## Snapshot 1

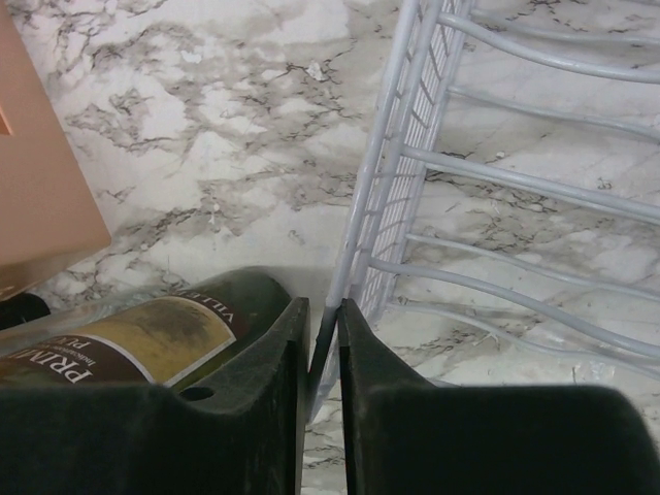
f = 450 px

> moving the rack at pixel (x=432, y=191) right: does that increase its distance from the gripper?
Yep
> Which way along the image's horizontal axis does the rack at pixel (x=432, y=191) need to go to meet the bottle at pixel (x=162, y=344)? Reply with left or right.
Left
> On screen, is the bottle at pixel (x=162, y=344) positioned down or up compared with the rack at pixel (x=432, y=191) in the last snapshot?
Down
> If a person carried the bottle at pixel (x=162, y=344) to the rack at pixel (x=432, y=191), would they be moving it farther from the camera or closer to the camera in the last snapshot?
Farther
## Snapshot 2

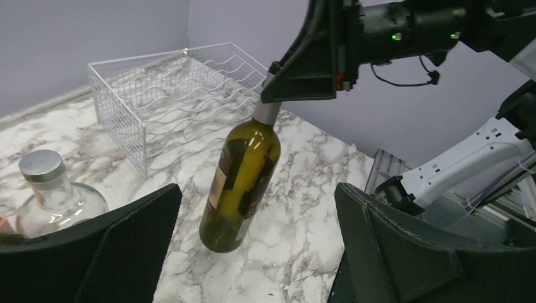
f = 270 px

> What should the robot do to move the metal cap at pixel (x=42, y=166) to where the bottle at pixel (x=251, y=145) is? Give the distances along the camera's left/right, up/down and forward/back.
Right by 19.9 centimeters / up by 2.3 centimeters / forward by 5.8 centimeters
